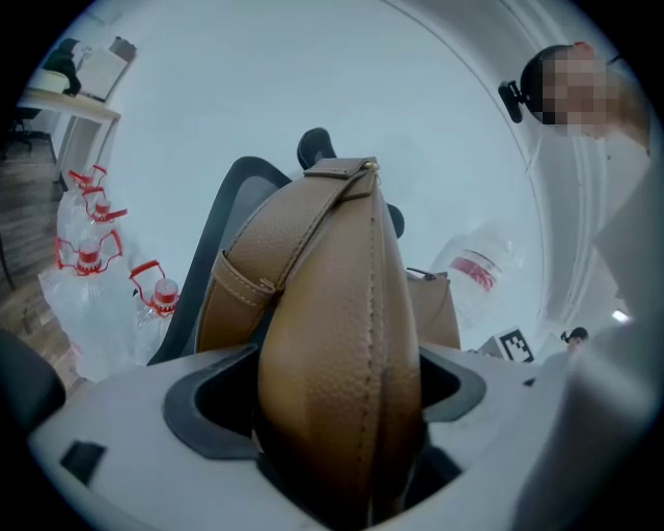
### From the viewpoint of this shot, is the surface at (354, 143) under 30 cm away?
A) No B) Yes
A

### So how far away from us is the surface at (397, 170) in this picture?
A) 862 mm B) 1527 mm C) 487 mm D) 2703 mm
C

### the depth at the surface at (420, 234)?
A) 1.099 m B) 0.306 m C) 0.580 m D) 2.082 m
C

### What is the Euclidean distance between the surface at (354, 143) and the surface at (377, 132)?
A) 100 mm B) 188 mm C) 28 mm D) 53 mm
A

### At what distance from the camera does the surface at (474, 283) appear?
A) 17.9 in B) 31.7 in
A

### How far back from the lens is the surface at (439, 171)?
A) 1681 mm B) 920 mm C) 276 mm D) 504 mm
D

